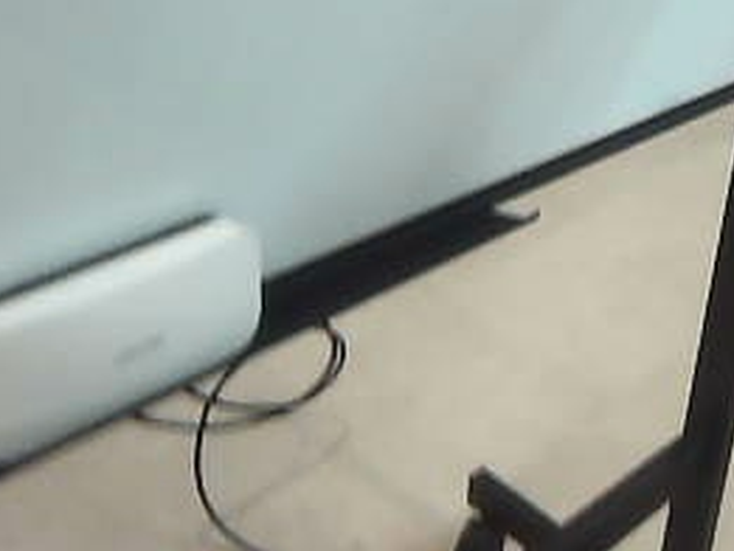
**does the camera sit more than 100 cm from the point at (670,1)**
No.

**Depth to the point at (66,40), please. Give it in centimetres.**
Estimated at 48.7 cm.

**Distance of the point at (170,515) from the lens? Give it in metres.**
I'd say 1.449 m.

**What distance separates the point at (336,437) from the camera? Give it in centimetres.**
154.8 cm or so.

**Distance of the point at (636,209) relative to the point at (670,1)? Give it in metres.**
Looks like 1.282 m.

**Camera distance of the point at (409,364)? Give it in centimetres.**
Close to 166.0 cm.

